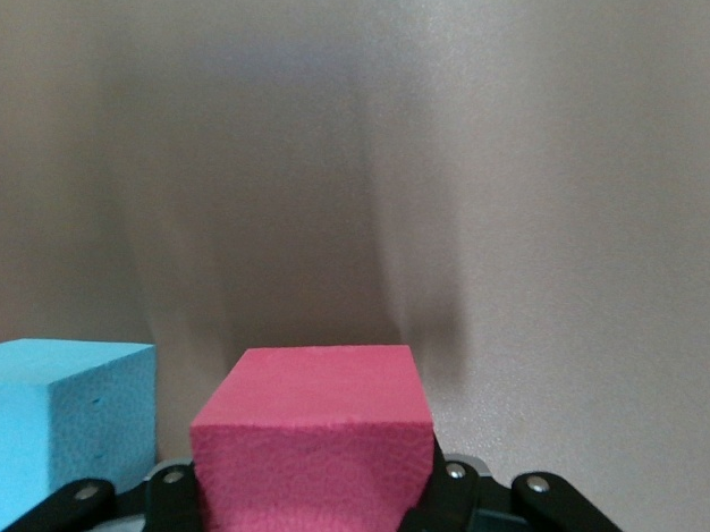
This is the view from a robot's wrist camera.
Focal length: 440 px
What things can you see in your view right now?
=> I can see a pink block, a light blue block, black gripper parts with screws, and a plain greyish surface.
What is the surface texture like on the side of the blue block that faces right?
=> Rough and pitted
Checking: how far is the red block at (x=313, y=442) from my camera right now, in mm? Just the number.
=> 105
Distance between the light blue block at (x=64, y=408) and pixel (x=695, y=332) please
(in mm) Just the number.
=> 224
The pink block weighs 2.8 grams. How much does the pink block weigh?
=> 2.8 grams
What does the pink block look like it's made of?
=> Foam
